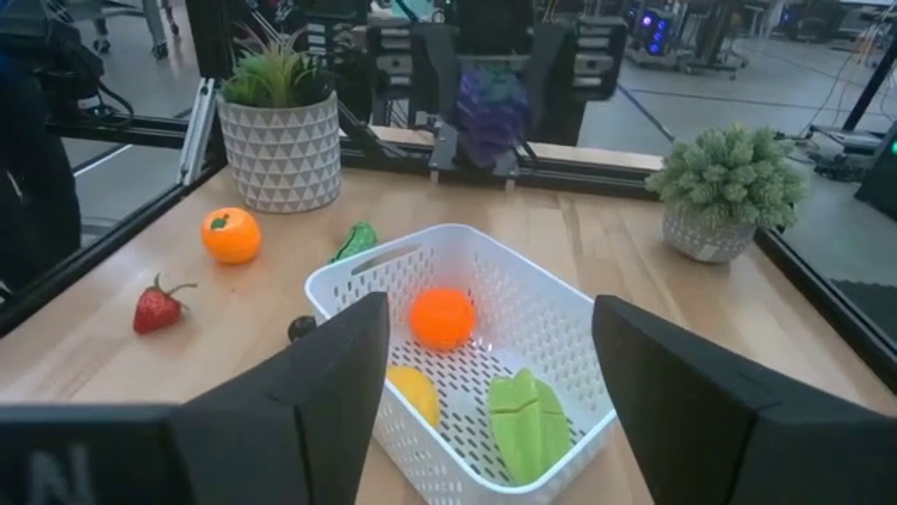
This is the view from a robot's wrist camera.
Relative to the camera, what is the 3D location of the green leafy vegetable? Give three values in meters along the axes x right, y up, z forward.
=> (0.051, -0.103, 0.279)
